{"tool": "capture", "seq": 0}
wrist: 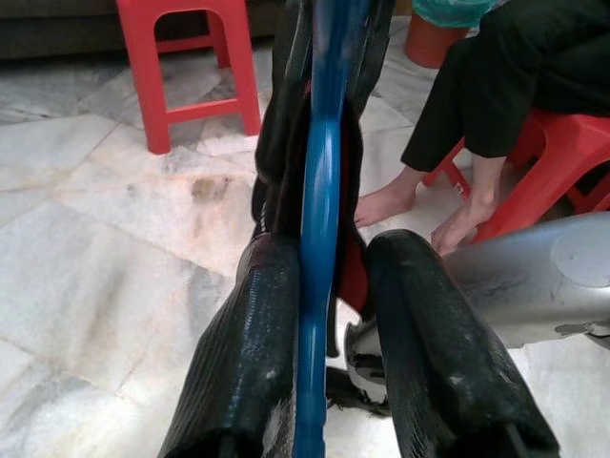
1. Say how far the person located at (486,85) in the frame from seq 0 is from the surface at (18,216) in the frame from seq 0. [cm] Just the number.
108.4
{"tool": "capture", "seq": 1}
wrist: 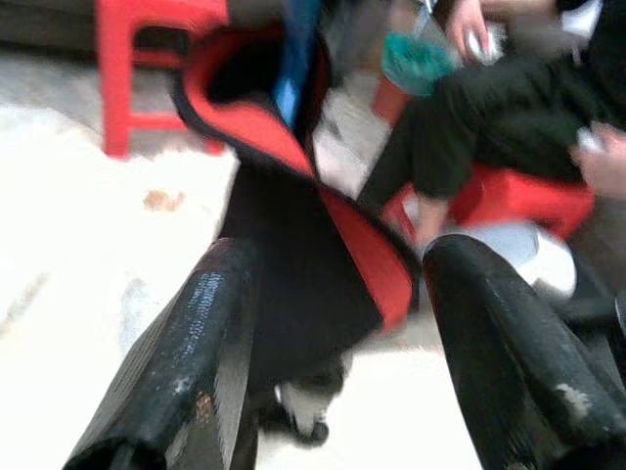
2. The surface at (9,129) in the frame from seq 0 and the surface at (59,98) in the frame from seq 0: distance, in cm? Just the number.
16.5
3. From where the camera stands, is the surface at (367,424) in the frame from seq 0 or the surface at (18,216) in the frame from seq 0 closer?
surface at (367,424) in the frame from seq 0
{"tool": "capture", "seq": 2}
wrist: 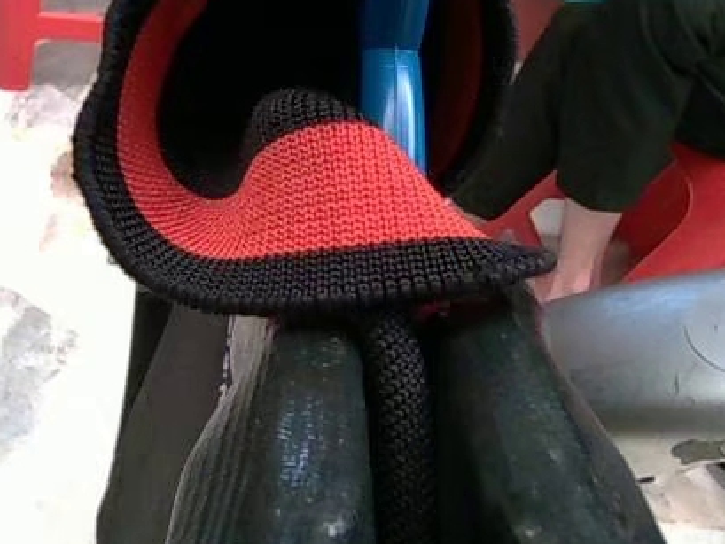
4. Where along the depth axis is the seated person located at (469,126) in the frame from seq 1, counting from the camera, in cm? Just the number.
89.5
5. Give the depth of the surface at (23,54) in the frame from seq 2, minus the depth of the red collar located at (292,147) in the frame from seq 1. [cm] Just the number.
89.4
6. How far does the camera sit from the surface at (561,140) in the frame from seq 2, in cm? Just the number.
105.9
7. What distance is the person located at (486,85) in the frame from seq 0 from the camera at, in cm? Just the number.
69.4
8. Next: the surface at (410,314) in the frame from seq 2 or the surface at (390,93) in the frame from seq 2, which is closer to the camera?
surface at (410,314) in the frame from seq 2
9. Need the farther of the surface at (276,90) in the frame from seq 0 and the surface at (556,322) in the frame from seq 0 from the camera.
surface at (556,322) in the frame from seq 0
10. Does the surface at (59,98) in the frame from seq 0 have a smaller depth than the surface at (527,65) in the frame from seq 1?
No.
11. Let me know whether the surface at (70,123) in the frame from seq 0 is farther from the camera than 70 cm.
Yes.
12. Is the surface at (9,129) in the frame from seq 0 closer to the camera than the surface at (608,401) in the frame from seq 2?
No.
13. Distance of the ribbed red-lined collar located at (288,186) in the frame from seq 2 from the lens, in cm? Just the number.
7.8
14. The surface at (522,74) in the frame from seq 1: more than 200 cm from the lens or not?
No.
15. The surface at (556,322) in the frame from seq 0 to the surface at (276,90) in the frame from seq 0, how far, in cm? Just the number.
26.2
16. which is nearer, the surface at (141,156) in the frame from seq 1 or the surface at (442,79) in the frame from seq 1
surface at (442,79) in the frame from seq 1
